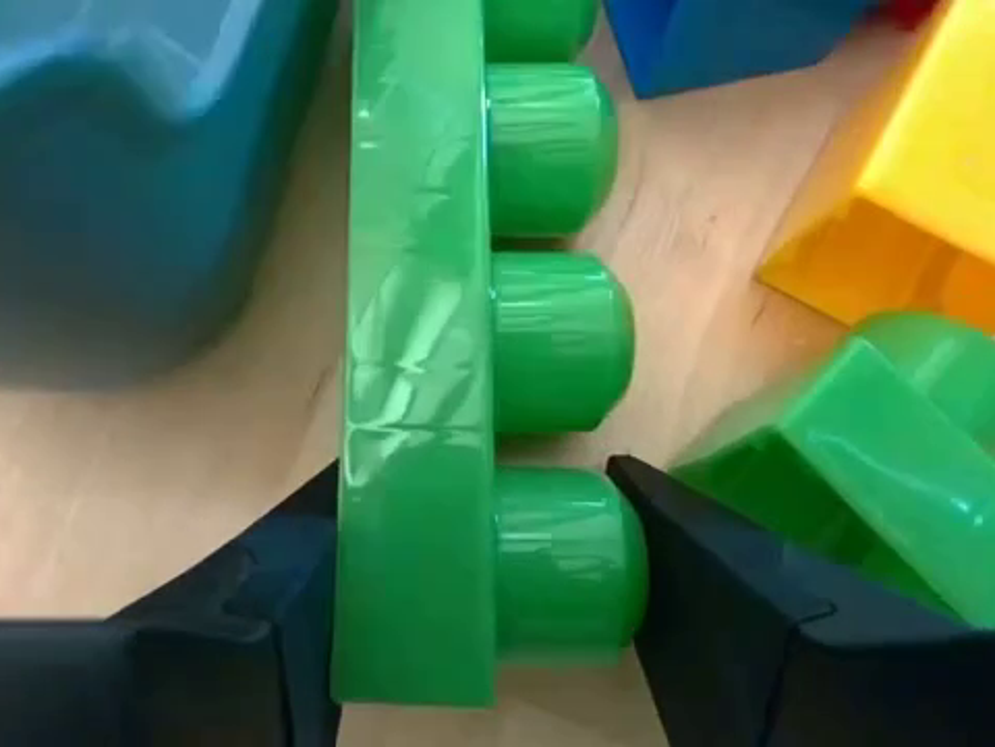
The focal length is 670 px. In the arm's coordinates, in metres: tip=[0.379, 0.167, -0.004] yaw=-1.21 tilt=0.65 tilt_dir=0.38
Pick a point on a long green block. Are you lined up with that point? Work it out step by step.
Long green block: at (419, 355)
Going straight down, the gripper lands at: (486, 497)
Offset right in the picture ≈ -0.010 m
Offset up in the picture ≈ 0.012 m
Picture right, in the arm's axes = (cos(yaw), sin(yaw)) = (cos(-1.21), sin(-1.21)) = (0.353, -0.936)
Picture up, in the arm's axes = (-sin(yaw), cos(yaw)) = (0.936, 0.353)
Move = offset right * picture right + offset up * picture up = -0.010 * (0.353, -0.936) + 0.012 * (0.936, 0.353) = (0.008, 0.014) m
Goal = tip + move = (0.379, 0.167) + (0.008, 0.014) = (0.387, 0.181) m
Length of the move = sqrt(0.008^2 + 0.014^2) = 0.016 m
Lined up (within 0.02 m)? 0.016 < 0.02, so yes
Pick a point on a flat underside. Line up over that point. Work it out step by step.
Flat underside: at (357, 592)
Going straight down, the gripper lands at: (486, 497)
Offset right in the picture ≈ -0.017 m
Offset up in the picture ≈ -0.015 m
Picture right, in the arm's axes = (cos(yaw), sin(yaw)) = (cos(-1.21), sin(-1.21)) = (0.353, -0.936)
Picture up, in the arm's axes = (-sin(yaw), cos(yaw)) = (0.936, 0.353)
Move = offset right * picture right + offset up * picture up = -0.017 * (0.353, -0.936) + (-0.015) * (0.936, 0.353) = (-0.020, 0.011) m
Goal = tip + move = (0.379, 0.167) + (-0.020, 0.011) = (0.359, 0.178) m
Length of the move = sqrt((-0.020)^2 + 0.011^2) = 0.023 m
Lined up to begin with (within 0.02 m)? 0.023 >= 0.02, so no
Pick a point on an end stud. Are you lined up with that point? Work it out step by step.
End stud: at (587, 550)
Going straight down, the gripper lands at: (486, 497)
Offset right in the picture ≈ 0.010 m
Offset up in the picture ≈ -0.010 m
Picture right, in the arm's axes = (cos(yaw), sin(yaw)) = (cos(-1.21), sin(-1.21)) = (0.353, -0.936)
Picture up, in the arm's axes = (-sin(yaw), cos(yaw)) = (0.936, 0.353)
Move = offset right * picture right + offset up * picture up = 0.010 * (0.353, -0.936) + (-0.010) * (0.936, 0.353) = (-0.006, -0.013) m
Goal = tip + move = (0.379, 0.167) + (-0.006, -0.013) = (0.373, 0.154) m
Length of the move = sqrt((-0.006)^2 + (-0.013)^2) = 0.014 m
Lined up (within 0.02 m)? 0.014 < 0.02, so yes
